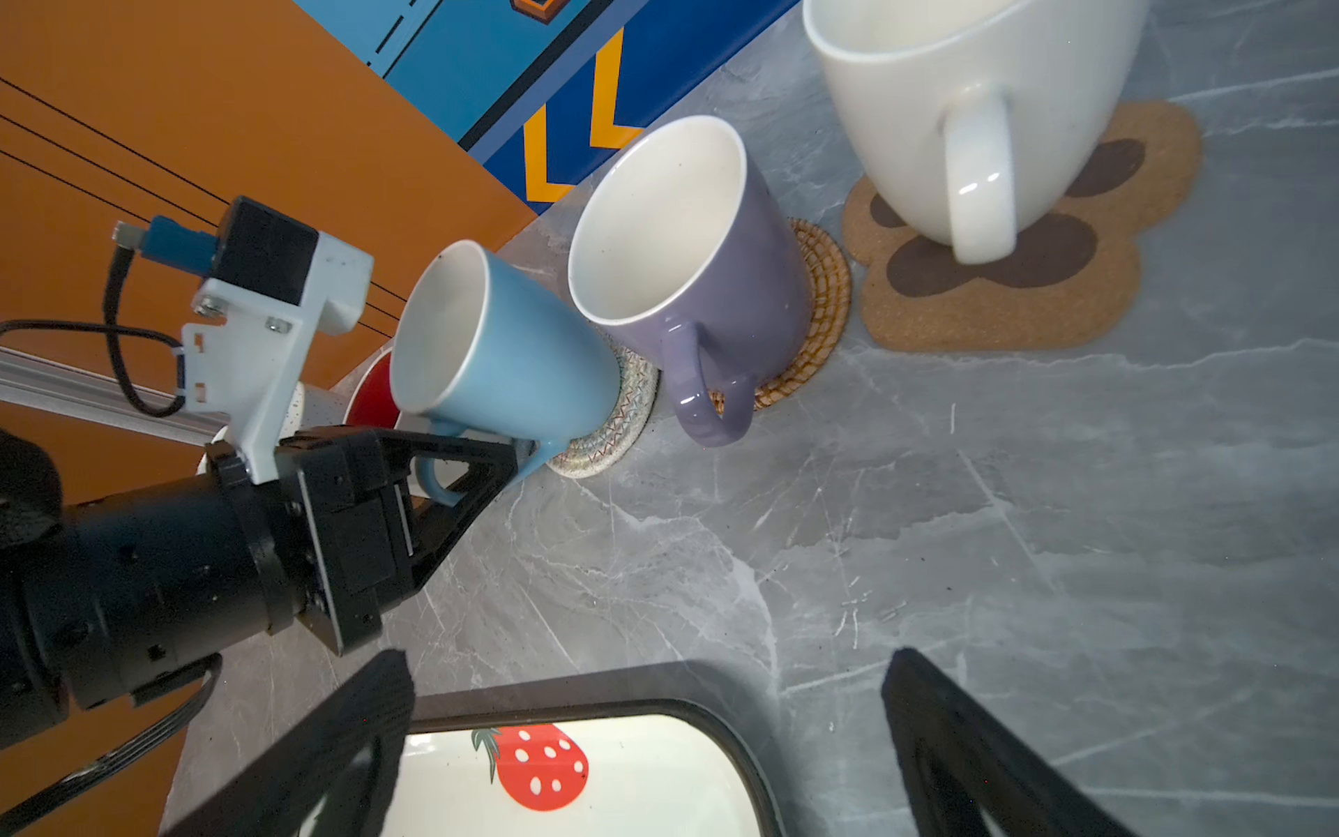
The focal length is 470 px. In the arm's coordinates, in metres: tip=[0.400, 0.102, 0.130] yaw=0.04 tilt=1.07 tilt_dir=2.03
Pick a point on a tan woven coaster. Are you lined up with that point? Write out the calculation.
Tan woven coaster: pixel (818, 319)
Where the gripper would land if lowered vertically: (832, 662)
Offset right in the picture ≈ 0.020 m, after correcting for the viewing angle (in raw pixels, the point is left of the landing spot)
Offset up in the picture ≈ 0.137 m
Picture right, in the arm's axes = (cos(yaw), sin(yaw)) = (cos(0.04), sin(0.04)) = (0.999, 0.040)
Picture up, in the arm's axes = (-sin(yaw), cos(yaw)) = (-0.040, 0.999)
Move = offset right × picture right + offset up × picture up = 0.020 × (0.999, 0.040) + 0.137 × (-0.040, 0.999) = (0.015, 0.138) m
Target = tip + move = (0.400, 0.102) + (0.015, 0.138) = (0.415, 0.240) m
Distance to move = √(0.015² + 0.138²) = 0.139 m
Lined up (within 0.02 m)? 0.139 ≥ 0.02, so no
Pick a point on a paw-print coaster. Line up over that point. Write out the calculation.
Paw-print coaster: pixel (1050, 276)
Where the gripper would land if lowered vertically: (832, 662)
Offset right in the picture ≈ 0.103 m
Offset up in the picture ≈ 0.118 m
Picture right, in the arm's axes = (cos(yaw), sin(yaw)) = (cos(0.04), sin(0.04)) = (0.999, 0.040)
Picture up, in the arm's axes = (-sin(yaw), cos(yaw)) = (-0.040, 0.999)
Move = offset right × picture right + offset up × picture up = 0.103 × (0.999, 0.040) + 0.118 × (-0.040, 0.999) = (0.098, 0.122) m
Target = tip + move = (0.400, 0.102) + (0.098, 0.122) = (0.498, 0.224) m
Distance to move = √(0.098² + 0.122²) = 0.156 m
Lined up to begin with (within 0.02 m)? 0.156 ≥ 0.02, so no
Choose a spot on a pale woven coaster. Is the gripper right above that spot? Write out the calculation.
Pale woven coaster: pixel (616, 427)
Where the gripper would land if lowered vertically: (832, 662)
Offset right in the picture ≈ -0.104 m
Offset up in the picture ≈ 0.116 m
Picture right, in the arm's axes = (cos(yaw), sin(yaw)) = (cos(0.04), sin(0.04)) = (0.999, 0.040)
Picture up, in the arm's axes = (-sin(yaw), cos(yaw)) = (-0.040, 0.999)
Move = offset right × picture right + offset up × picture up = -0.104 × (0.999, 0.040) + 0.116 × (-0.040, 0.999) = (-0.109, 0.112) m
Target = tip + move = (0.400, 0.102) + (-0.109, 0.112) = (0.291, 0.214) m
Distance to move = √((-0.109)² + 0.112²) = 0.156 m
Lined up (within 0.02 m)? 0.156 ≥ 0.02, so no
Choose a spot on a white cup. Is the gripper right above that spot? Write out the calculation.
White cup: pixel (971, 109)
Where the gripper would land if lowered vertically: (832, 662)
Offset right in the picture ≈ 0.085 m
Offset up in the picture ≈ 0.114 m
Picture right, in the arm's axes = (cos(yaw), sin(yaw)) = (cos(0.04), sin(0.04)) = (0.999, 0.040)
Picture up, in the arm's axes = (-sin(yaw), cos(yaw)) = (-0.040, 0.999)
Move = offset right × picture right + offset up × picture up = 0.085 × (0.999, 0.040) + 0.114 × (-0.040, 0.999) = (0.080, 0.117) m
Target = tip + move = (0.400, 0.102) + (0.080, 0.117) = (0.480, 0.219) m
Distance to move = √(0.080² + 0.117²) = 0.142 m
Lined up (within 0.02 m)? 0.142 ≥ 0.02, so no
